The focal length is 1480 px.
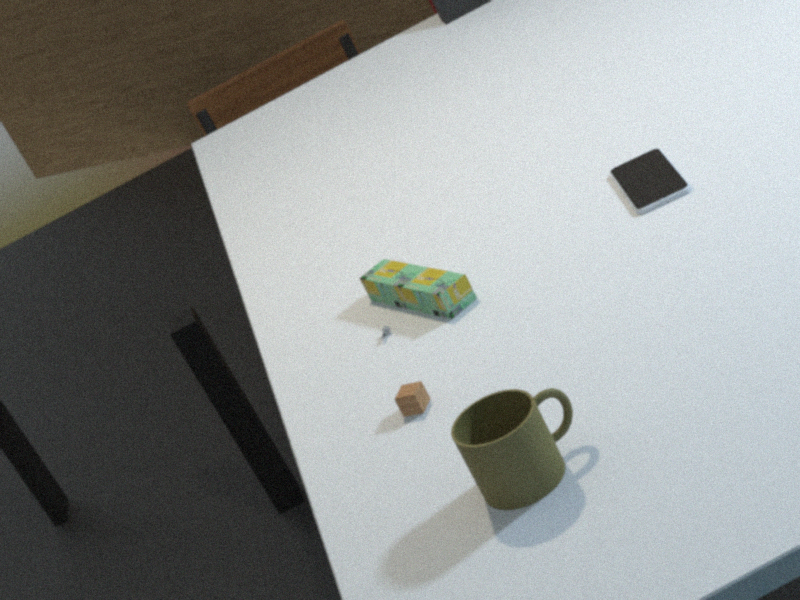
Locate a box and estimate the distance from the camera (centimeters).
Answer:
[418, 288], 190.9 centimeters

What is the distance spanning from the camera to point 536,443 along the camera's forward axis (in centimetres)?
146.0

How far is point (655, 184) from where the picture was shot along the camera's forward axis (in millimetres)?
1934

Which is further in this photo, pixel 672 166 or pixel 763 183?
pixel 672 166

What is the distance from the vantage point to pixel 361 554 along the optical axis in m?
1.533

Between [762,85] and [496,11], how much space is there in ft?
3.023

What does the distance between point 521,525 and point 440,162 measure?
1.002 metres

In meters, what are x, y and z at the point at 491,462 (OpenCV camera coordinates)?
(0.090, 0.159, 1.455)

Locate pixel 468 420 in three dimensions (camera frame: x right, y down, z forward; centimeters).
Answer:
(7.0, 12.3, 151.9)

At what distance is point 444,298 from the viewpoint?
1872 mm

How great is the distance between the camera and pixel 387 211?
227.9 centimetres

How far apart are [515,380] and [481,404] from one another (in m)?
0.175

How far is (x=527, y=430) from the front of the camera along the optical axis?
4.759 ft

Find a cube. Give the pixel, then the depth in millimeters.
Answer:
(412,399), 1710 millimeters

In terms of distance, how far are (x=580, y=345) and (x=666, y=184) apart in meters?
0.335

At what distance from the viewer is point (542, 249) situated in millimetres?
1939

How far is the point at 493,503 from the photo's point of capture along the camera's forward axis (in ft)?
4.896

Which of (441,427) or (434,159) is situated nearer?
(441,427)
